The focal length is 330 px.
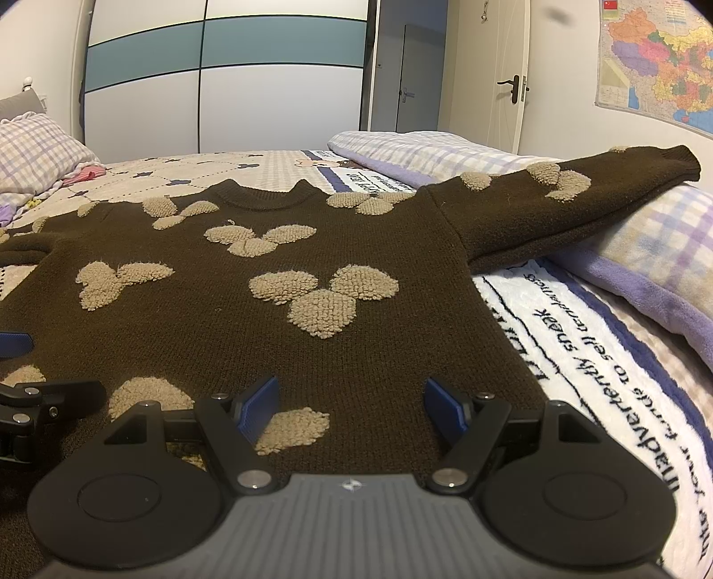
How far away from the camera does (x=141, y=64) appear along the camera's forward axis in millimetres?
1159

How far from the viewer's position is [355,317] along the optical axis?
0.645ft

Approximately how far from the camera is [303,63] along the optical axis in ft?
4.517

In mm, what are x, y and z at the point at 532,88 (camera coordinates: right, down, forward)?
(1056, -1245, 1420)

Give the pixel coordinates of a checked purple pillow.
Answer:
[660, 249]

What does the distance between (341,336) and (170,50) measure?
6.281ft

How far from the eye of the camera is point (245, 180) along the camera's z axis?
24.50 inches

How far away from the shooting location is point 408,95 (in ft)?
10.220

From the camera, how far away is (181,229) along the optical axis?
0.309 m

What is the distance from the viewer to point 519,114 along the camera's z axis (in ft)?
4.961

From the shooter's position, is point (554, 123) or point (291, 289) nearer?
point (291, 289)

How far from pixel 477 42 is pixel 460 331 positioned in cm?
245.1

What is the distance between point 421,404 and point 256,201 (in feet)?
1.078

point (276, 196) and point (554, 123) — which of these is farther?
point (554, 123)

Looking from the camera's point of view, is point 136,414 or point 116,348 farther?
point 116,348

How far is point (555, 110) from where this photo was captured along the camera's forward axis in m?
1.321

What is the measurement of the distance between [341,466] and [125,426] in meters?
0.076

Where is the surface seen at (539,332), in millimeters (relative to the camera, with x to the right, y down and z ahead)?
(131, 21, 204)
